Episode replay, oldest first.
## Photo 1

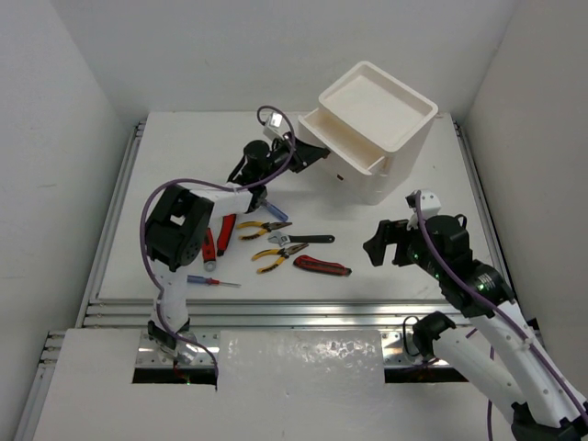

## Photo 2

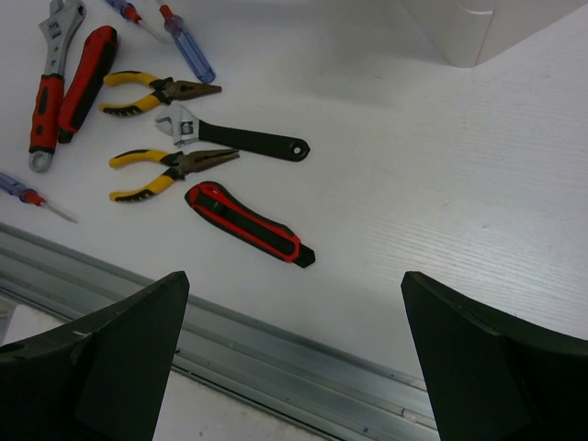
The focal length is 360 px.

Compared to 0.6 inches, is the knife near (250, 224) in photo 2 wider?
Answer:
yes
